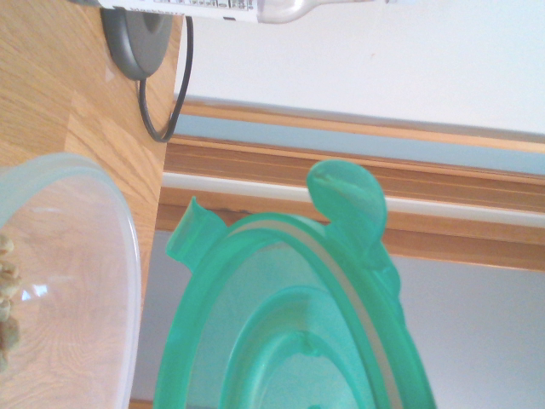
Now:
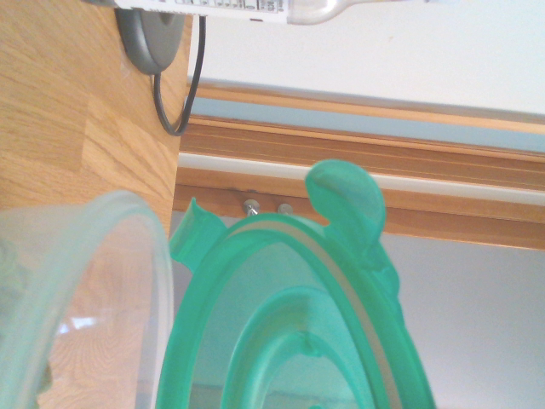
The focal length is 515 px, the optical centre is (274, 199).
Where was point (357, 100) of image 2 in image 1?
[343, 117]
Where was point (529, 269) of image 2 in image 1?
[519, 291]
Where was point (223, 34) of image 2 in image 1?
[212, 51]
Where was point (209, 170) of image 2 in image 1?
[201, 191]
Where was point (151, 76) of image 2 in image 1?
[136, 81]
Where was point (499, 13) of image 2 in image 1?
[474, 30]
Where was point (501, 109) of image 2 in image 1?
[483, 126]
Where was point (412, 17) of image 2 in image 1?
[392, 34]
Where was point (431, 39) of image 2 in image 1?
[411, 56]
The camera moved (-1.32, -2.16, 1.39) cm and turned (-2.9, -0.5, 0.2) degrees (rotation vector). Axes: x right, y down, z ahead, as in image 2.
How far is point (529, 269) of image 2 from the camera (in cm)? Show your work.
Match in image 1: (519, 291)
Lens distortion: small
Corrected for the turn = (519, 291) rotated by (2.9, 0.5, -0.2) degrees = (523, 264)
Parallax in x = 523 - 529 = -6 px, too small to triangulate
Depth by eye ≈ 189.9 cm
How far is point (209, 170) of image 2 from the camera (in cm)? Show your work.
Match in image 1: (201, 191)
Lens distortion: small
Corrected for the turn = (201, 191) rotated by (2.9, 0.5, -0.2) degrees = (205, 165)
Parallax in y = 165 - 170 = -5 px, too small to triangulate
Depth by eye ≈ 195.1 cm
